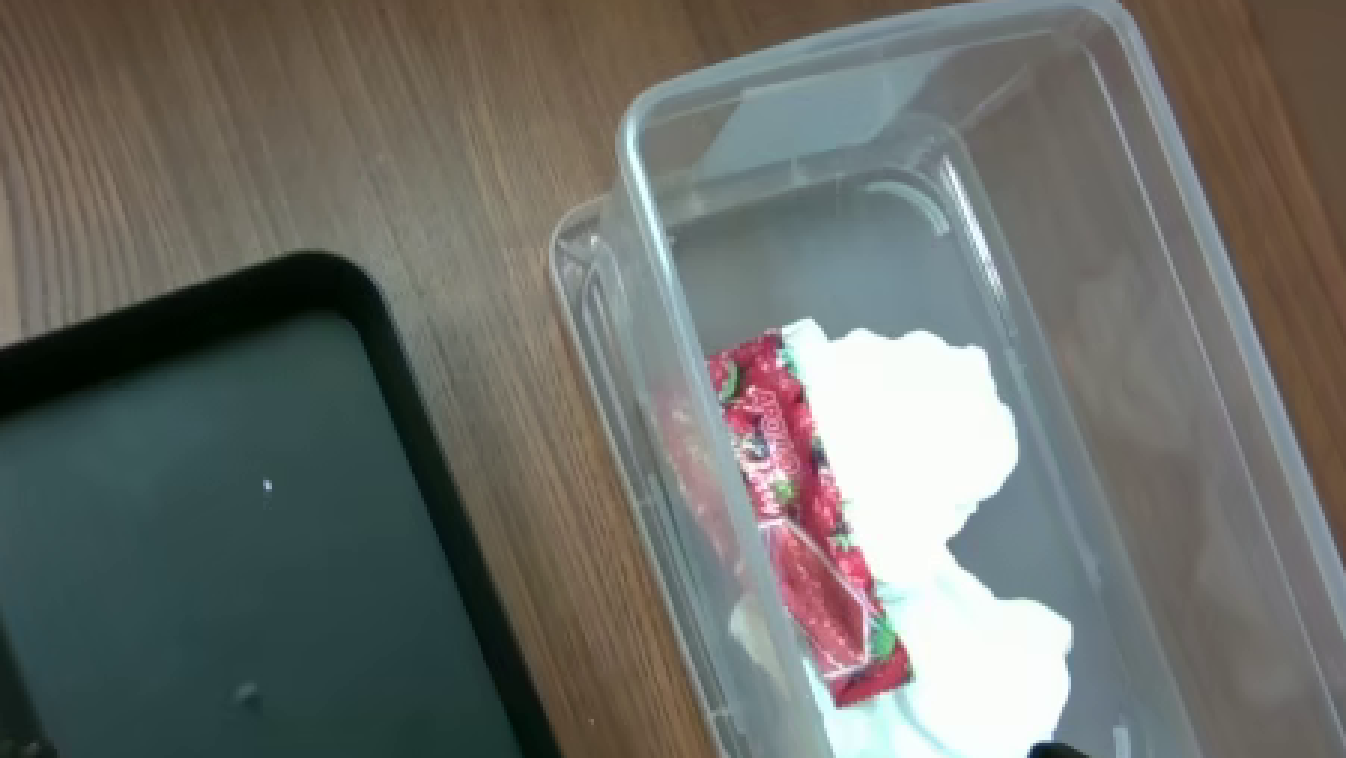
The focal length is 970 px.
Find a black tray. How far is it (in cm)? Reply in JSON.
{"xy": [162, 559], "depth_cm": 34.8}
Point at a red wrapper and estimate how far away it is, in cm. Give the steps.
Pixel: (831, 601)
Edge pixels: (735, 348), (872, 696)
Size in the image = √((872 - 735)² + (696 - 348)²) = 374 px
True size ≈ 13.5 cm
Depth = focal length · true size / size in the image = 970 · 13.5 / 374 = 35.0 cm
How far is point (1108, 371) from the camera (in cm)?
37.8
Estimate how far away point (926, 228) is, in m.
0.415
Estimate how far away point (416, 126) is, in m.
0.384
